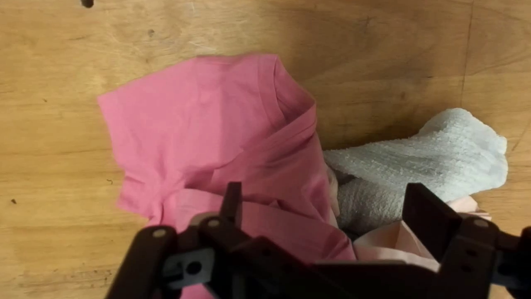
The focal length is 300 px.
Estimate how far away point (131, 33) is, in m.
0.229
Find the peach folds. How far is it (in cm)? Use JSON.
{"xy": [383, 236], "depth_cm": 22.9}
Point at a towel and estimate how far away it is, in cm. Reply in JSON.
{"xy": [447, 162], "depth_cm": 20.9}
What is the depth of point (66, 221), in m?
0.269
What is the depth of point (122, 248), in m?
0.278
